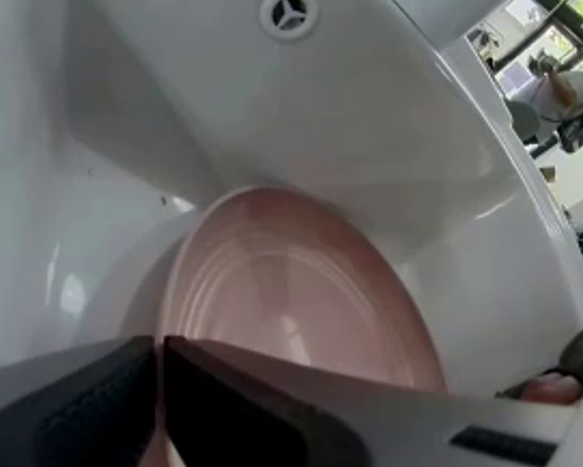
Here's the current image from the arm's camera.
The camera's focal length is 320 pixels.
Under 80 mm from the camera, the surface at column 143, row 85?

no

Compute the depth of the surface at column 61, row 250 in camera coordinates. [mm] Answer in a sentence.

The z-distance from the camera to the surface at column 61, row 250 is 115 mm.

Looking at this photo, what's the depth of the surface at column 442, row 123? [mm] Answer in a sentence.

From the look of it, the surface at column 442, row 123 is 231 mm from the camera.

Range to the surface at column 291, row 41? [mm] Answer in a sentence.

The depth of the surface at column 291, row 41 is 151 mm.

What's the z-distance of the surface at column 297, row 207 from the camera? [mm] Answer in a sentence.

Looking through the camera, the surface at column 297, row 207 is about 211 mm away.

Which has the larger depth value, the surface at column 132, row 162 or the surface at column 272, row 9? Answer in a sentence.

Looking at the surface at column 132, row 162 and the surface at column 272, row 9, the one further back is the surface at column 132, row 162.

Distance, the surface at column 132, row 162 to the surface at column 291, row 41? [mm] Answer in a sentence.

The vector from the surface at column 132, row 162 to the surface at column 291, row 41 has a length of 107 mm.

